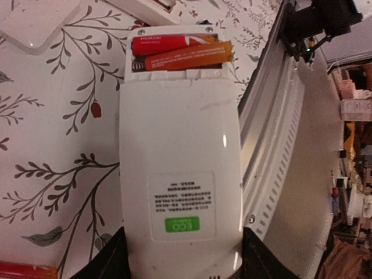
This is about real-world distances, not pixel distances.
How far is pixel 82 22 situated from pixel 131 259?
5.99 inches

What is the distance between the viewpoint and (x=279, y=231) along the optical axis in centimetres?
24.3

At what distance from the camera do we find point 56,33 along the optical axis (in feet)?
0.340

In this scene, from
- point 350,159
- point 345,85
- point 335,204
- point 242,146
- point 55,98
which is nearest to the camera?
point 55,98

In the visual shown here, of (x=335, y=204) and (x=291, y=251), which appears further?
(x=335, y=204)

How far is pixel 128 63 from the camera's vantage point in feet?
0.301

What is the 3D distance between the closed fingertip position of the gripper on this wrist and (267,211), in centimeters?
17.3

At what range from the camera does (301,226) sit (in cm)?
29.8

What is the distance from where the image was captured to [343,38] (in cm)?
43.8

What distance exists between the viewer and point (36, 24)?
91 mm

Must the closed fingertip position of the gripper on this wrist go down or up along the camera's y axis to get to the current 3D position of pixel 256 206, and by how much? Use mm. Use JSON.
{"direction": "down", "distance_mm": 28}

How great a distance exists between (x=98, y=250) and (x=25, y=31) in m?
0.155

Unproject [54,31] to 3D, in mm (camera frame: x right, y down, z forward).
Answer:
(-85, -69, 97)

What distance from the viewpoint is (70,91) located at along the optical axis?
11.1 cm

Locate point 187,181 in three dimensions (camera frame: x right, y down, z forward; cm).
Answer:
(0.1, 1.9, 8.3)

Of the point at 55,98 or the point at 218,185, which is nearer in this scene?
the point at 218,185

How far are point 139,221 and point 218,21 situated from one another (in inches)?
8.52

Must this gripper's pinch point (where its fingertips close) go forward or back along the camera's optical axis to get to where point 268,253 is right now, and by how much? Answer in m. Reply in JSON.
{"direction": "back", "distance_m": 0.028}

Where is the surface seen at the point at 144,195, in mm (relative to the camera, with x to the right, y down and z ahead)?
(-17, 25, 82)

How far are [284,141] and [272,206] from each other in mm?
93

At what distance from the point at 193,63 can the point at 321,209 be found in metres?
0.490

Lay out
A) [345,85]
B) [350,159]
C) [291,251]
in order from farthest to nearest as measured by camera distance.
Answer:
[350,159]
[345,85]
[291,251]

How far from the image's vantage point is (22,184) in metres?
0.089

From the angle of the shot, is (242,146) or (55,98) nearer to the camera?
(55,98)

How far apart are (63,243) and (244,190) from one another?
17.4 centimetres

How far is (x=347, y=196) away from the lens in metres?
0.595

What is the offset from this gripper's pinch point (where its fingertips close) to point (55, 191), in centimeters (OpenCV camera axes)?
(-7.9, -1.9, 0.7)
